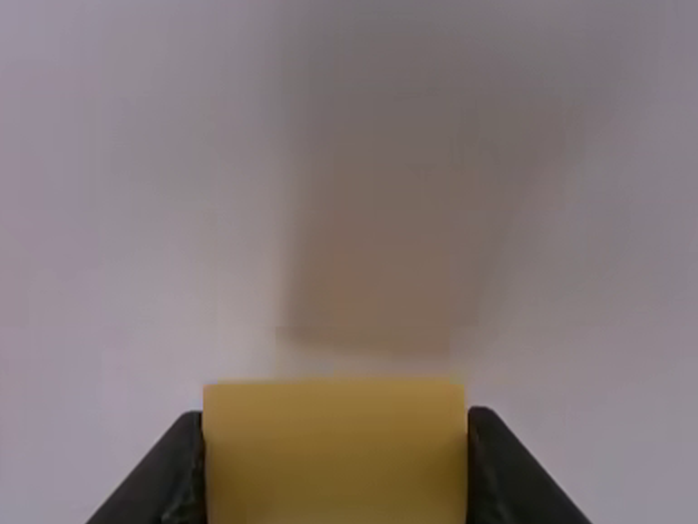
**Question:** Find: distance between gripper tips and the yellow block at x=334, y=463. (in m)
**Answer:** 0.011 m.

